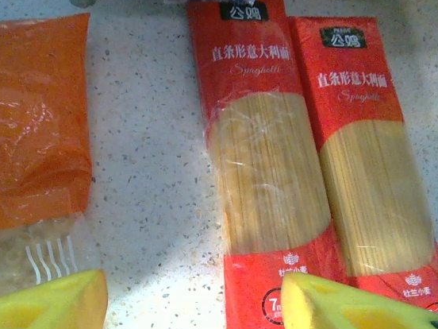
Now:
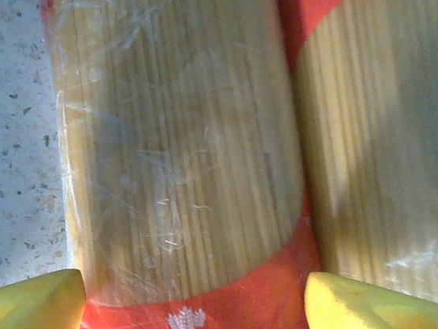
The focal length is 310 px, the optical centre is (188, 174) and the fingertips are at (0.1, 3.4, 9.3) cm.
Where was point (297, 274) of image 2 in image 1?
[332, 241]
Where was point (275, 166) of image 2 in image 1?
[319, 194]
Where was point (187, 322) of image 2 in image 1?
[291, 259]
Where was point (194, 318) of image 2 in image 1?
[294, 258]
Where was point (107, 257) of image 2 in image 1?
[254, 229]
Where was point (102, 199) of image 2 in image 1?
[249, 202]
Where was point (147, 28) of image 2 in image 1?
[266, 132]
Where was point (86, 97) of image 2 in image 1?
[237, 158]
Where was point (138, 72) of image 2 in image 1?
[263, 150]
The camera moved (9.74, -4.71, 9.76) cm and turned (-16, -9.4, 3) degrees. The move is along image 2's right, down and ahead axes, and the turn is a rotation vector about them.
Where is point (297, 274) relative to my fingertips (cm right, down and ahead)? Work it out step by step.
Match in image 1: (332, 241)
Lens distortion: small
Without the rotation = (332, 241) rotated by (16, 9.4, -3) degrees = (398, 146)
Disparity in y = 146 - 274 = -128 px
Pixels from centre = 146 - 174 = -28 px
Depth = (focal length * move down - pixels from centre * move ahead) / disparity = (310 * (-4.71) - (-28) * 9.76) / (-128) = (-1460.1 - (-273.28)) / (-128) = -1186.82 / (-128) = 9.3 cm
Right of the camera = (x - centre x) * depth / focal length = (297 - 188) * 9.3 / 310 = 3.3 cm
Down from the camera = (y - centre y) * depth / focal length = (274 - 174) * 9.3 / 310 = 3.0 cm
From the fingertips = (right, down, depth) - fingertips = (3.3, 3.0, 9.3) - (0.1, 3.4, 9.3) = (3.2, -0.4, 0.0) cm
Between the fingers? maybe
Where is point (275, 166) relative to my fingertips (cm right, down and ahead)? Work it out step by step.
Match in image 1: (319, 194)
Lens distortion: small
Without the rotation = (319, 194) rotated by (16, 9.4, -3) degrees = (387, 95)
Disparity in x = 387 - 275 = 112 px
Pixels from centre = 387 - 188 = 199 px
Depth = (focal length * move right - pixels from centre * move ahead) / disparity = (310 * 9.74 - 199 * 9.76) / 112 = (3019.4 - 1942.24) / 112 = 1077.16 / 112 = 9.6 cm
Right of the camera = (x - centre x) * depth / focal length = (275 - 188) * 9.6 / 310 = 2.7 cm
Down from the camera = (y - centre y) * depth / focal length = (166 - 174) * 9.6 / 310 = -0.2 cm
From the fingertips = (right, down, depth) - fingertips = (2.7, -0.2, 9.6) - (0.1, 3.4, 9.3) = (2.6, -3.6, 0.3) cm
Between the fingers? no
